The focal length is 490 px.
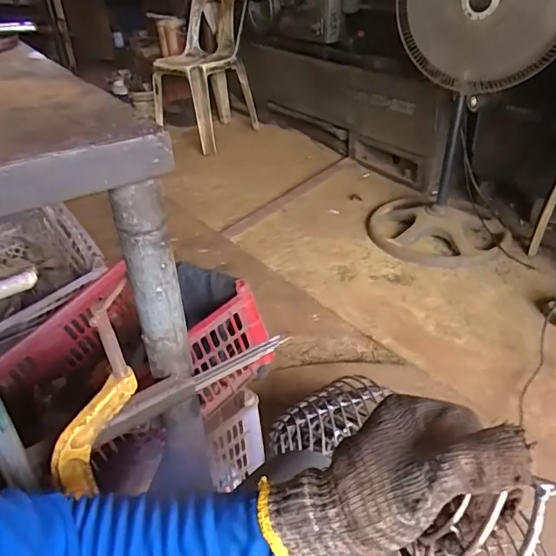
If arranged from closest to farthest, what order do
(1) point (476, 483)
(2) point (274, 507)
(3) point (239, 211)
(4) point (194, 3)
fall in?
1. (1) point (476, 483)
2. (2) point (274, 507)
3. (3) point (239, 211)
4. (4) point (194, 3)

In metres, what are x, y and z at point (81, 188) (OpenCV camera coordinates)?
(-0.153, -0.070, 0.378)

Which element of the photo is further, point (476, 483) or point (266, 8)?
point (266, 8)

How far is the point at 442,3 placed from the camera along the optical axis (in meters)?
1.40

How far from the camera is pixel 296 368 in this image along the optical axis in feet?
3.83

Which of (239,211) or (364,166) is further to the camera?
(364,166)

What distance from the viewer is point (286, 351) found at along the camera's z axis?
1.21 m

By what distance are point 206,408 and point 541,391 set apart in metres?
0.81

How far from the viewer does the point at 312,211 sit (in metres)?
1.86

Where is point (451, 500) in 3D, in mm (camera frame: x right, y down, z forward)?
(99, 127, 278)

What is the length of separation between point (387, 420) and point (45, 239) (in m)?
0.85

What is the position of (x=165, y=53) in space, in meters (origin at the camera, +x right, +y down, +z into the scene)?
(-0.528, -1.054, 2.284)

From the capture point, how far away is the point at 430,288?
1429 millimetres

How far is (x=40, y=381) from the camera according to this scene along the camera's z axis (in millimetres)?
767

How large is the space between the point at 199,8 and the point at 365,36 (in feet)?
3.15

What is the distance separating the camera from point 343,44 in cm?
202.6

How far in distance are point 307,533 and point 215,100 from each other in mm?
2359

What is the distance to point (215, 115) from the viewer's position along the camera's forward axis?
8.335ft

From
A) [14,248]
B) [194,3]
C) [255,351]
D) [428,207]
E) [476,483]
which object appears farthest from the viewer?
[194,3]

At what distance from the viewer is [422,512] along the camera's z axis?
269mm

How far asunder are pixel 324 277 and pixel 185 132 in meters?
1.39

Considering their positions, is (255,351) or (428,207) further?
(428,207)

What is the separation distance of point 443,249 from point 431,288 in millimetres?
217
